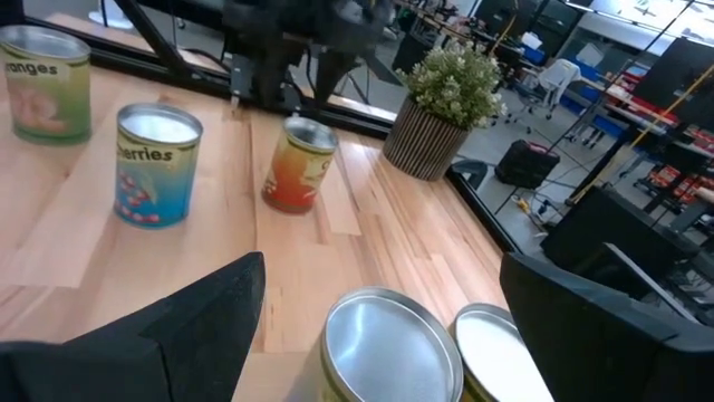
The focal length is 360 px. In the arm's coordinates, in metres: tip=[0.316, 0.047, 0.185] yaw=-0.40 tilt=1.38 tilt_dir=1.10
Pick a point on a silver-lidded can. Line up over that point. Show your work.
Silver-lidded can: pixel (383, 359)
Spot straight below the gripper: below the picture
Error right in the picture ≈ 0.027 m
Error up in the picture ≈ 0.017 m
Picture right, in the arm's axes = (cos(yaw), sin(yaw)) = (cos(-0.40), sin(-0.40)) = (0.921, -0.389)
Picture up, in the arm's axes = (-sin(yaw), cos(yaw)) = (0.389, 0.921)
Move = error right × picture right + error up × picture up = 0.027 × (0.921, -0.389) + 0.017 × (0.389, 0.921) = (0.031, 0.005) m
Goal = tip + move = (0.316, 0.047) + (0.031, 0.005) = (0.347, 0.052) m
Distance to move = √(0.031² + 0.005²) = 0.031 m
Lined up already (within 0.02 m)? 0.031 ≥ 0.02, so no
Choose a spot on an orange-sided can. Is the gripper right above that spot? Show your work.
Orange-sided can: pixel (306, 149)
Spot straight below the gripper: below the picture
Error right in the picture ≈ -0.030 m
Error up in the picture ≈ 0.279 m
Picture right, in the arm's axes = (cos(yaw), sin(yaw)) = (cos(-0.40), sin(-0.40)) = (0.921, -0.389)
Picture up, in the arm's axes = (-sin(yaw), cos(yaw)) = (0.389, 0.921)
Move = error right × picture right + error up × picture up = -0.030 × (0.921, -0.389) + 0.279 × (0.389, 0.921) = (0.081, 0.269) m
Goal = tip + move = (0.316, 0.047) + (0.081, 0.269) = (0.397, 0.316) m
Distance to move = √(0.081² + 0.269²) = 0.281 m
Lined up (within 0.02 m)? 0.281 ≥ 0.02, so no
